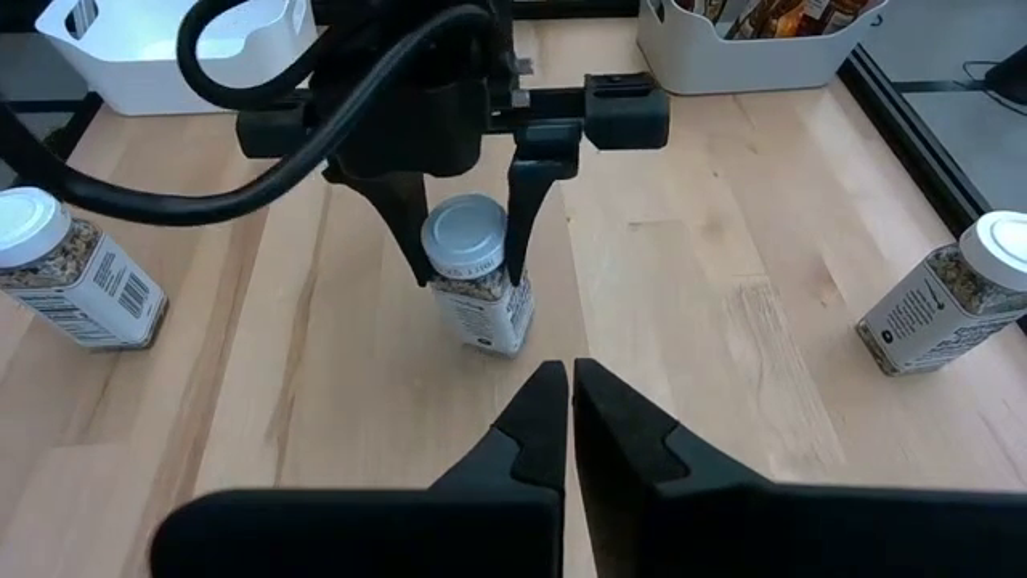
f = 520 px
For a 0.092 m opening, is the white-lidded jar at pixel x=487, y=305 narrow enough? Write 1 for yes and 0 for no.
1
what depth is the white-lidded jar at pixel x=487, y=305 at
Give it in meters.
0.279 m
